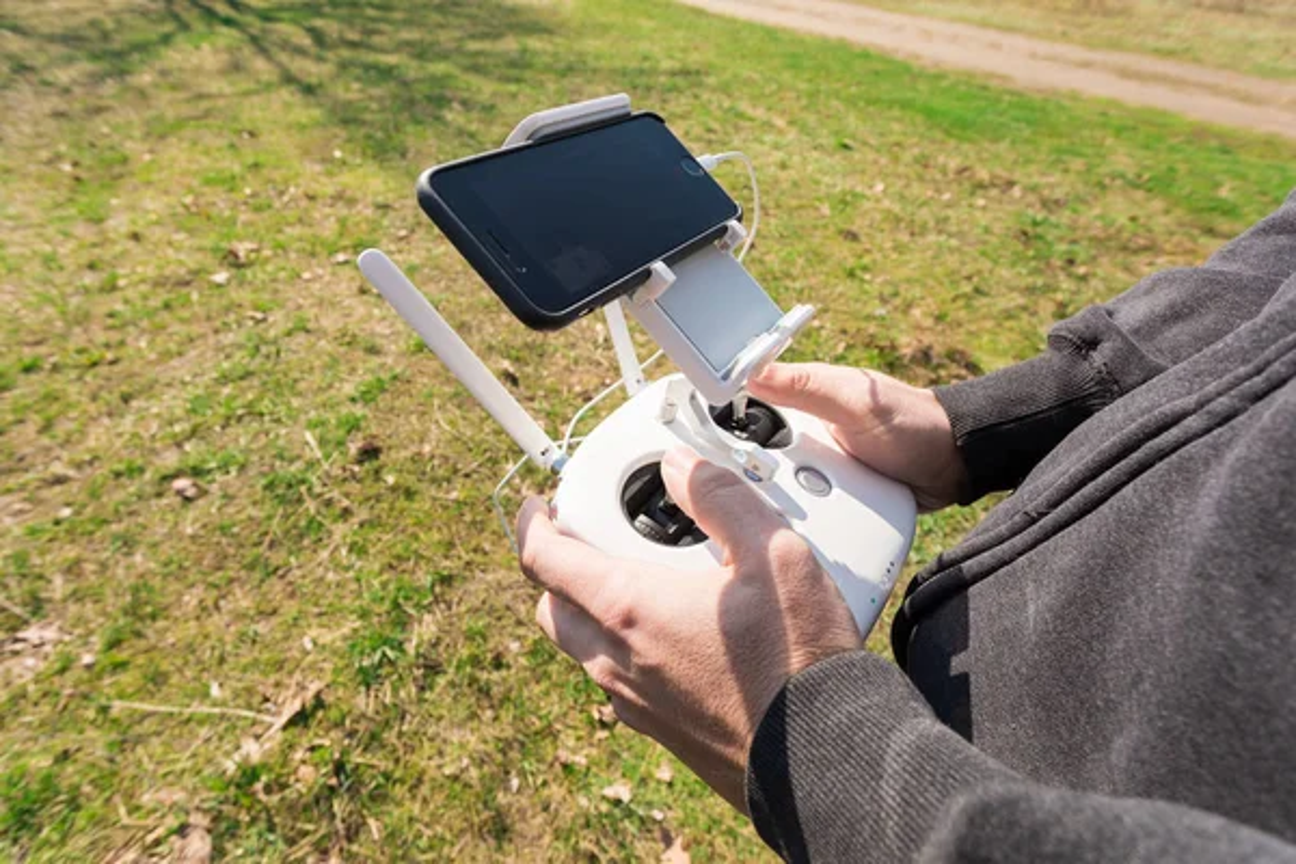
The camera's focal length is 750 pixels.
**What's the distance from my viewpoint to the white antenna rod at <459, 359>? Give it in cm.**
37.1

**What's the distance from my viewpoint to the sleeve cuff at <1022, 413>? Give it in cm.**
42.2

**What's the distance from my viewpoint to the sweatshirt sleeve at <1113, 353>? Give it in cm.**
40.9

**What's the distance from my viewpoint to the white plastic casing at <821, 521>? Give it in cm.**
38.5

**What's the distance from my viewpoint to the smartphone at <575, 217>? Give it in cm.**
35.1

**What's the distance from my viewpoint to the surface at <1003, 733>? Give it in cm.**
29.7

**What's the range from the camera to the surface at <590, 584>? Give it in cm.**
34.3

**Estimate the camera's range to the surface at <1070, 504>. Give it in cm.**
30.7

